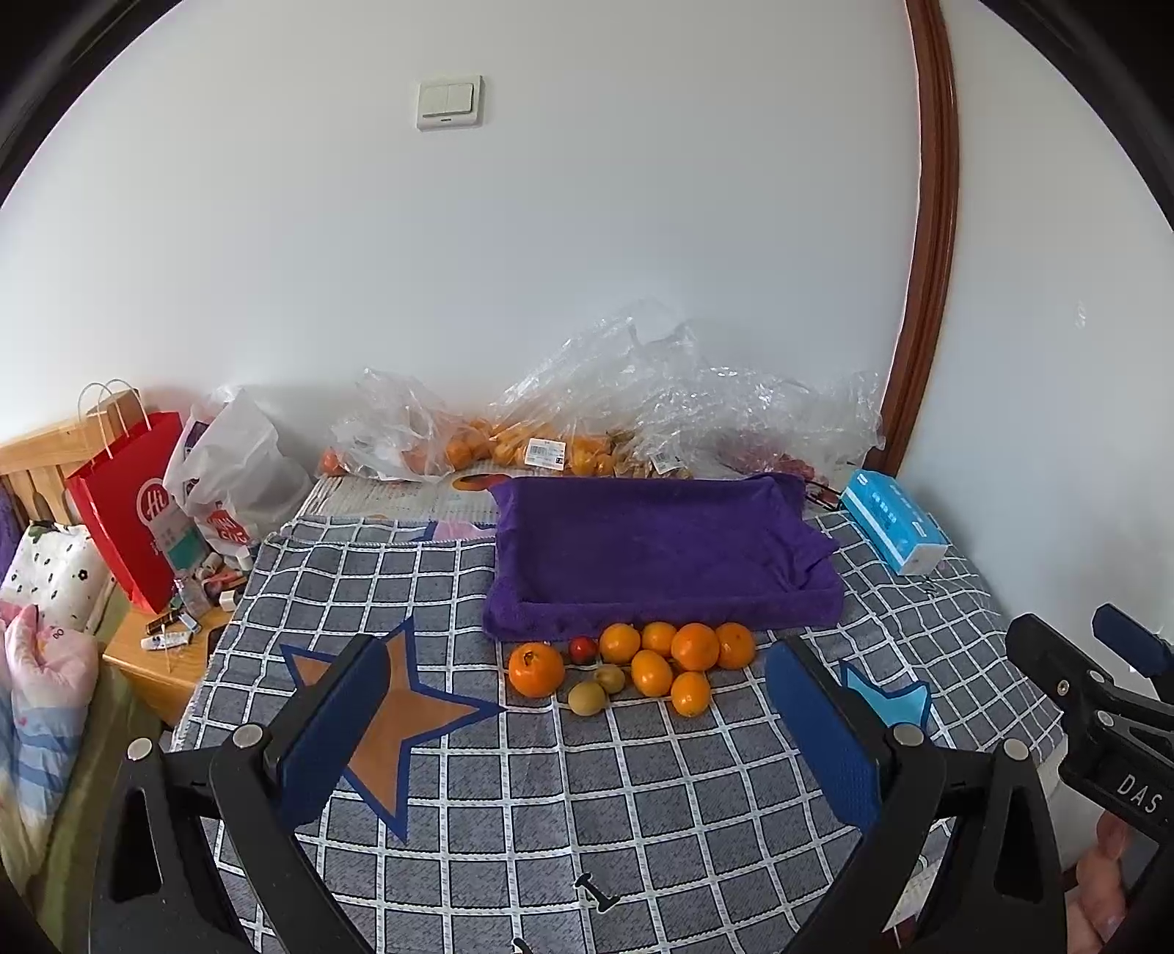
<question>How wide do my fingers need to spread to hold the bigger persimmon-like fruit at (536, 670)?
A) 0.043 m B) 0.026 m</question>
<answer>A) 0.043 m</answer>
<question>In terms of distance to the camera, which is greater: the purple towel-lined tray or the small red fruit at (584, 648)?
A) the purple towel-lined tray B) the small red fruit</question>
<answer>A) the purple towel-lined tray</answer>
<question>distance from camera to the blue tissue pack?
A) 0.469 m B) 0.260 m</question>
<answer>A) 0.469 m</answer>
